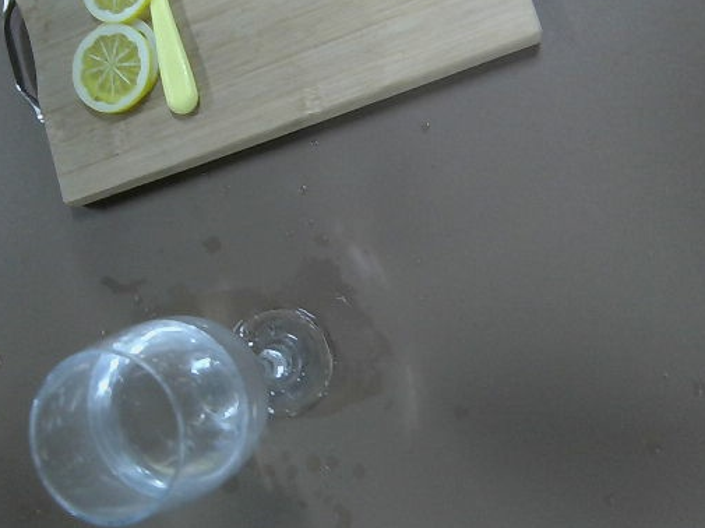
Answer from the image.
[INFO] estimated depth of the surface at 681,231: 37 centimeters
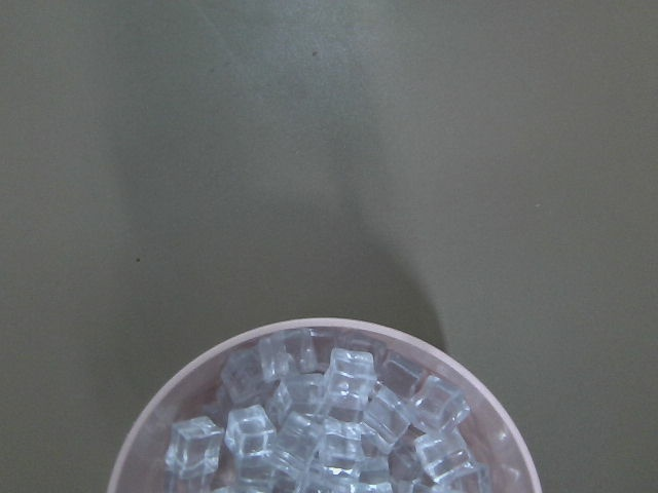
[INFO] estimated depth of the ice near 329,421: 25 centimeters
